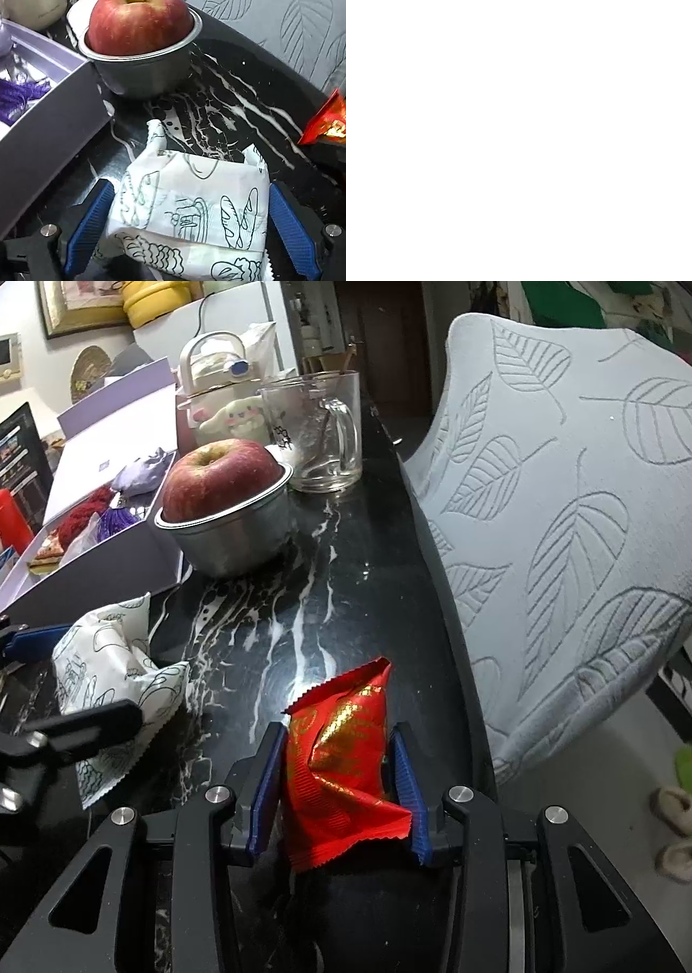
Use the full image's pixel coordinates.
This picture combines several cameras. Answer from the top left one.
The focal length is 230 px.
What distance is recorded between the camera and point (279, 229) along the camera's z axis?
0.307ft

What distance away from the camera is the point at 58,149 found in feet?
0.490

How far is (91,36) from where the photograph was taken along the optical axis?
0.147 m

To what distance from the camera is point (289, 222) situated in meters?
0.083

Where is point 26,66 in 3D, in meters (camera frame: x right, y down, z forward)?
(-0.165, -0.078, 0.213)

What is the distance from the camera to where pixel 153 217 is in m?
0.096

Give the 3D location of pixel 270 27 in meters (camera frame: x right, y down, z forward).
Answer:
(0.151, -0.174, 0.307)

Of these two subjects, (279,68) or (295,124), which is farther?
(279,68)

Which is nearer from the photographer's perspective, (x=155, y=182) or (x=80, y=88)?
(x=155, y=182)

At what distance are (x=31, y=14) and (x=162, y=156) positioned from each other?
0.977 ft

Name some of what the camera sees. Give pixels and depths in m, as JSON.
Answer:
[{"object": "steel bowl", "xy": [144, 75], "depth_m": 0.157}, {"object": "open lilac box", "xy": [12, 151], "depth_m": 0.116}, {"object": "red apple", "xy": [139, 19], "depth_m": 0.132}]

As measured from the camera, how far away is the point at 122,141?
173 mm

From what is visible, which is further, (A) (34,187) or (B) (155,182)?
(A) (34,187)

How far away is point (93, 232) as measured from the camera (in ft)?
0.280

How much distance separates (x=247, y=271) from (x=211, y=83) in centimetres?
15.6

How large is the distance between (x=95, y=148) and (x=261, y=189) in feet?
0.397

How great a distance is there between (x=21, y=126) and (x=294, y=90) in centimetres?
22.2

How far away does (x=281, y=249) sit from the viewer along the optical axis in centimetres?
12.2
